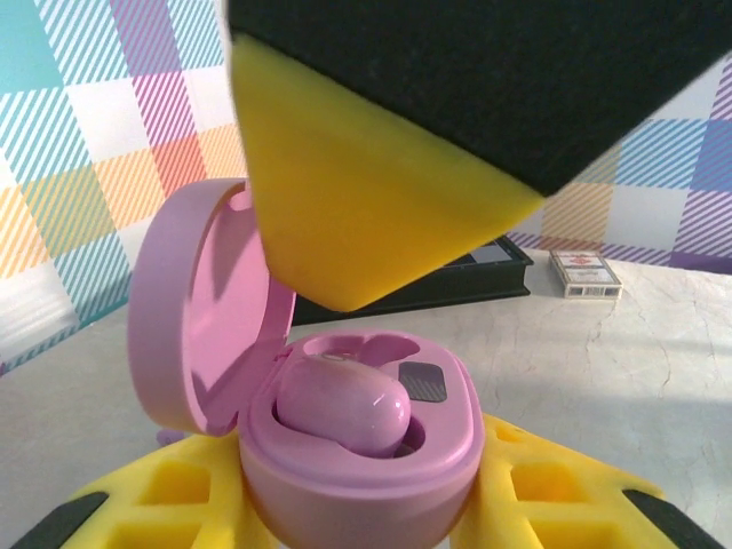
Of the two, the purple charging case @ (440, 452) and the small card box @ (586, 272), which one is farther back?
small card box
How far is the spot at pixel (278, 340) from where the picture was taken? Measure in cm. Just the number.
10.3
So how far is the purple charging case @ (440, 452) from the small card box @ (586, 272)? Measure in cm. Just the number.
52.4
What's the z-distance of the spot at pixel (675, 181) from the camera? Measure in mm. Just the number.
584
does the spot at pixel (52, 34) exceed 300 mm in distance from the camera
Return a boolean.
True
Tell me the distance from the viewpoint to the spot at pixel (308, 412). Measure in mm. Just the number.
66
